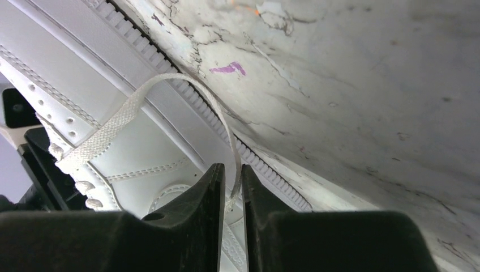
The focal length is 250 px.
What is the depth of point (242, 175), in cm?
12.5
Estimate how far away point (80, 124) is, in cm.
11.8
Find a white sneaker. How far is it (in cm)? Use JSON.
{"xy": [78, 59], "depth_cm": 11.4}
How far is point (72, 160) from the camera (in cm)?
12.4
